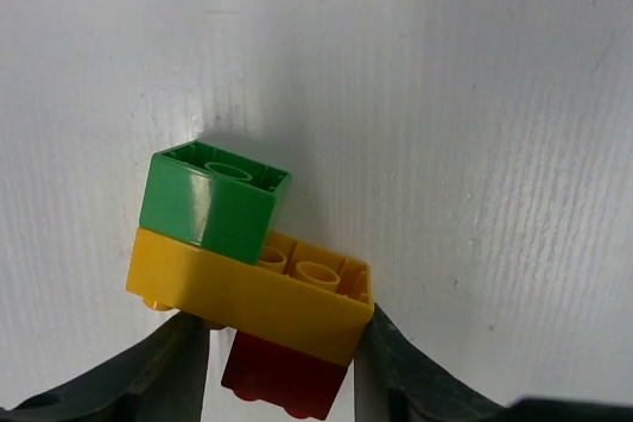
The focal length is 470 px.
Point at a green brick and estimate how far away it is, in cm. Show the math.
Pixel: (214, 199)
Opposite edges: (148, 177), (270, 218)
Apparent span = √((270 − 148)² + (218 − 177)²) = 129 px
Physical span ≈ 3.1 cm
Distance = focal length × physical span / apparent span = 470 × 3.1 / 129 = 11.3 cm
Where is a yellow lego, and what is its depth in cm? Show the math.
Pixel: (305, 300)
Opposite edges: (135, 246), (371, 318)
Apparent span = √((371 − 135)² + (318 − 246)²) = 247 px
Physical span ≈ 6.2 cm
Distance = focal length × physical span / apparent span = 470 × 6.2 / 247 = 11.8 cm
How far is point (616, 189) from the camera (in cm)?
12.9
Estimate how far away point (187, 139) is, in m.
0.136
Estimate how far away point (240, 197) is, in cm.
10.9
